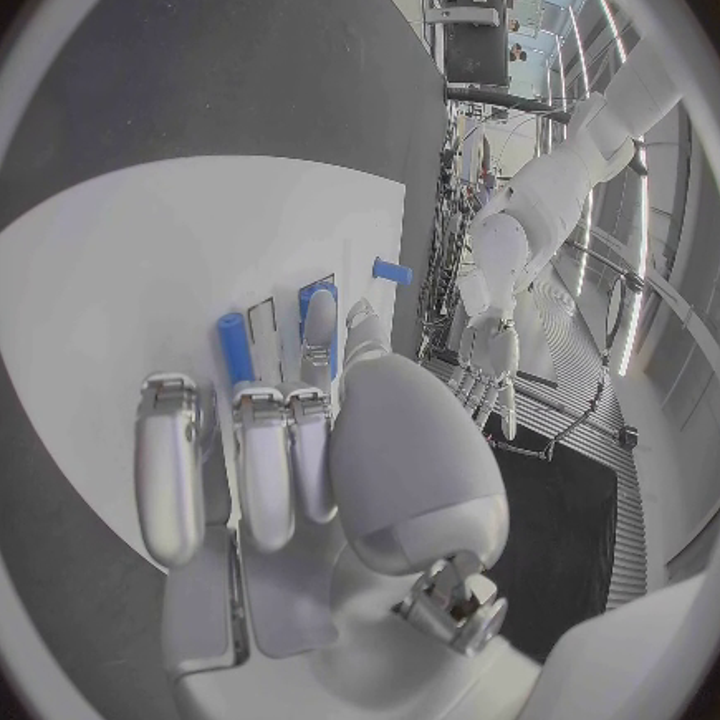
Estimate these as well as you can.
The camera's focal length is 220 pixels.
Okay, the blue cylinder @ (232, 345) versus the point at (537, 252): which one's closer to the camera?
=> blue cylinder @ (232, 345)
Not the pixel distance, the real one: how far is the blue cylinder @ (232, 345) from the point at (537, 252) (m)? Number only.
=> 0.387
Report the depth value at the point at (429, 139). Use m. Number only.
=> 0.345
Give the depth of the point at (310, 115) relative to the camera. Use m. Number only.
=> 0.119
Say the depth of the point at (378, 116). Use m. Number only.
=> 0.187
